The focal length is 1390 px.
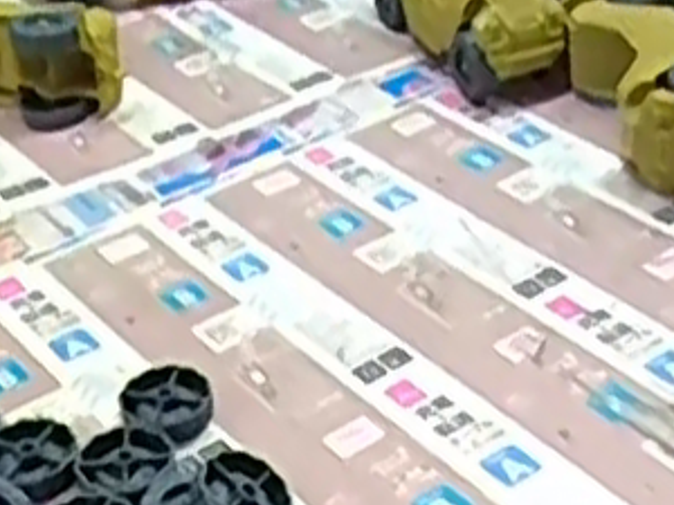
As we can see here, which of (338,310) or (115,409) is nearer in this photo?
(115,409)

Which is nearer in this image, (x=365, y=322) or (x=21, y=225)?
(x=365, y=322)

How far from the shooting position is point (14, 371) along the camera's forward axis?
62.6cm

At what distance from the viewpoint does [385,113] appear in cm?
79.6

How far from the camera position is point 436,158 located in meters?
0.75

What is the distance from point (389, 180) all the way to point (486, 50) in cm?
10.0

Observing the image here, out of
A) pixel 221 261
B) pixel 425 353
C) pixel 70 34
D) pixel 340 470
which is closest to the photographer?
pixel 340 470

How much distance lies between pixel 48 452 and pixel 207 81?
344mm

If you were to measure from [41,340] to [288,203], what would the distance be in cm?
15.4

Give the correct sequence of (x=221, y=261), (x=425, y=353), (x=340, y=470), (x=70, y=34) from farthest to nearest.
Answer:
1. (x=70, y=34)
2. (x=221, y=261)
3. (x=425, y=353)
4. (x=340, y=470)

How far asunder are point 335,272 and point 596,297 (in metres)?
0.12

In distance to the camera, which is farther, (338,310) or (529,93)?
(529,93)

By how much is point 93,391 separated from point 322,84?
0.29m

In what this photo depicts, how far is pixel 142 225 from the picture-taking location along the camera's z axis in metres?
0.72

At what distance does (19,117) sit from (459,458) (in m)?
0.39

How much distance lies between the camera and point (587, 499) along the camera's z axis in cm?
53.6

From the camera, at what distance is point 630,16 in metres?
0.74

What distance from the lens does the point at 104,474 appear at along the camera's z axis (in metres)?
0.55

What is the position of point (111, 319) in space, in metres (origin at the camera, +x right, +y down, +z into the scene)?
(-0.106, 0.032, 0.652)

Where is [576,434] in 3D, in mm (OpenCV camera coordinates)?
(98, 75, 567)

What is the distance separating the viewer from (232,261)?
0.68m

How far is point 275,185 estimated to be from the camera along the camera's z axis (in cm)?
74.0

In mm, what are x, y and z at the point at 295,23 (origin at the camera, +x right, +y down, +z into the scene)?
(-27, -146, 898)
